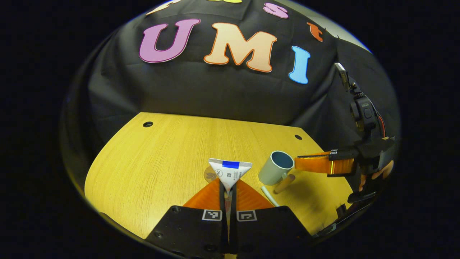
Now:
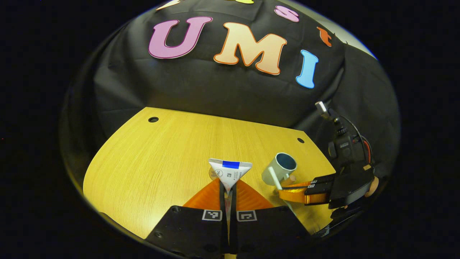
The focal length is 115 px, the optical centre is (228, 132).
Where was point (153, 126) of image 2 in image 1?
[148, 130]
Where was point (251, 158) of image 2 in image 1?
[247, 158]
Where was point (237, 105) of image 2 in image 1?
[230, 106]
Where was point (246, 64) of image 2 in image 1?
[237, 63]
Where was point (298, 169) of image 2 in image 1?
[296, 167]
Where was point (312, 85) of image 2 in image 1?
[305, 81]
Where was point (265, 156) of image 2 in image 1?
[261, 156]
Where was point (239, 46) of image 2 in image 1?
[228, 46]
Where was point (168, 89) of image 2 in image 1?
[161, 93]
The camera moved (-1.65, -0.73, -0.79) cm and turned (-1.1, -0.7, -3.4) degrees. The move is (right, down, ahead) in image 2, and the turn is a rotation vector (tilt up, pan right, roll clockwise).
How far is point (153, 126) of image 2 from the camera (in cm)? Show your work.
Match in image 1: (148, 130)
Lens distortion: too large to triangulate
Estimated depth ≈ 44.7 cm
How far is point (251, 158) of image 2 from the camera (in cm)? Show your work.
Match in image 1: (247, 158)
Lens distortion: small
Without the rotation = (247, 158) rotated by (1.1, 0.7, 3.4) degrees = (247, 157)
Parallax in x = 247 - 251 = -4 px, too small to triangulate
Estimated depth ≈ 43.3 cm
